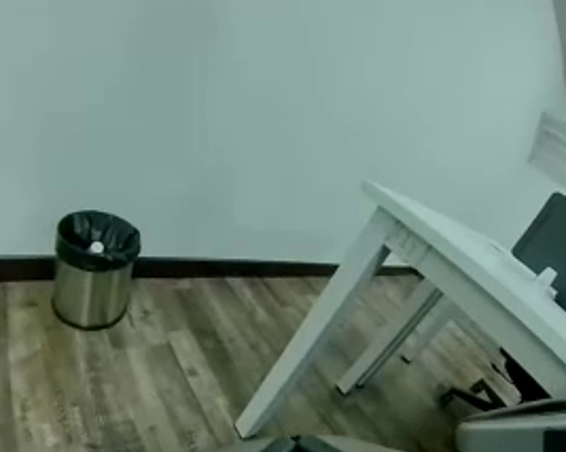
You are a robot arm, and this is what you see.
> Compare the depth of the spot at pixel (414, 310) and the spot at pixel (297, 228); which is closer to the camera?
spot at pixel (414, 310)
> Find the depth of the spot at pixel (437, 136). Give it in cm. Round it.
183
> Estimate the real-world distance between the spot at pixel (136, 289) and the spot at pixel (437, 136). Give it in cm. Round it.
181
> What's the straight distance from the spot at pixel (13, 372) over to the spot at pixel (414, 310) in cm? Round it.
121
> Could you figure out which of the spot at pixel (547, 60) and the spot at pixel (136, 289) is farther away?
spot at pixel (547, 60)
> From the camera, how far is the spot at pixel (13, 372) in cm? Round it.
63
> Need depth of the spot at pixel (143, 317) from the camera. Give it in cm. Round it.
103
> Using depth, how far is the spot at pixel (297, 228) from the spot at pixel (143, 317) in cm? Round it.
84
